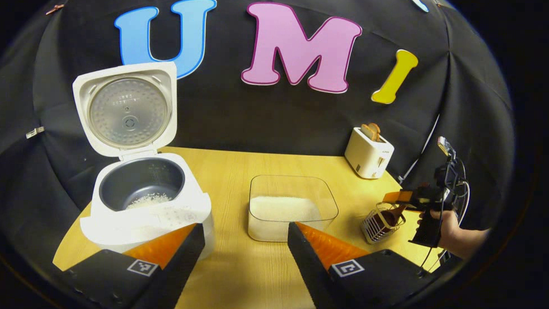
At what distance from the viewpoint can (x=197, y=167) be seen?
0.60m

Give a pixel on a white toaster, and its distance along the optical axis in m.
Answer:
[369, 153], 0.612 m

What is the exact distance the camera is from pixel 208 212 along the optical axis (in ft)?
0.77

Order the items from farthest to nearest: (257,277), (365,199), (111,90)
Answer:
(365,199)
(257,277)
(111,90)

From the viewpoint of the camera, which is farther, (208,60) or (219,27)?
(208,60)

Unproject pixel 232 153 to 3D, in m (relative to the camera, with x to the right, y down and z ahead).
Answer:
(-0.170, -0.003, 0.714)

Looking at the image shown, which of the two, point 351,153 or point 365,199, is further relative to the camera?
point 351,153

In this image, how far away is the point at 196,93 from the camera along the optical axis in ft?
1.60

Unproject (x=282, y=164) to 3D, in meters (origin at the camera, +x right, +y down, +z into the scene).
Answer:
(0.033, 0.046, 0.697)

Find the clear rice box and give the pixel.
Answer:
[292, 207]

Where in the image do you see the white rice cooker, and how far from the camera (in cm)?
(144, 209), 19.9 cm

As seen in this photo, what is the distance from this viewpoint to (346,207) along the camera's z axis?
0.53 metres

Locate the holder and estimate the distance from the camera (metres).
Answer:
(381,223), 0.372 metres

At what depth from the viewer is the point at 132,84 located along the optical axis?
0.831 feet

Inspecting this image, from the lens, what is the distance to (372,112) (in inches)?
24.73

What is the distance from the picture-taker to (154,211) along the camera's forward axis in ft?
0.67

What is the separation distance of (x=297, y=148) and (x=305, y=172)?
4.79 inches

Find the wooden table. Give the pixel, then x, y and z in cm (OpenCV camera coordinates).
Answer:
(235, 276), at (-6.7, 29.4, 29.0)

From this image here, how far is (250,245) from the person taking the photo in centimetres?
37.1

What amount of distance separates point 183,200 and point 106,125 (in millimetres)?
277

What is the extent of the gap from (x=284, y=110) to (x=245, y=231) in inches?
17.22

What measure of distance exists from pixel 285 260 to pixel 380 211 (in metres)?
0.28
